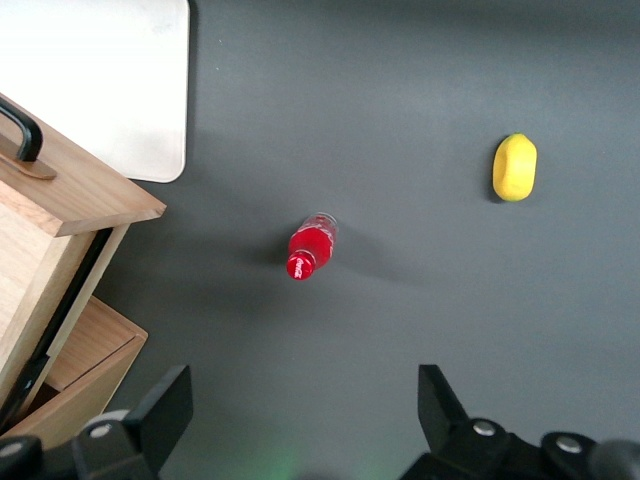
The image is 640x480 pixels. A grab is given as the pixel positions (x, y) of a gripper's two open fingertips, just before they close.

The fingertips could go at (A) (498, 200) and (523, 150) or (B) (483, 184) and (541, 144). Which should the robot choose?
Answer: B

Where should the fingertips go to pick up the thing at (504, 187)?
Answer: [[481, 172], [545, 162]]

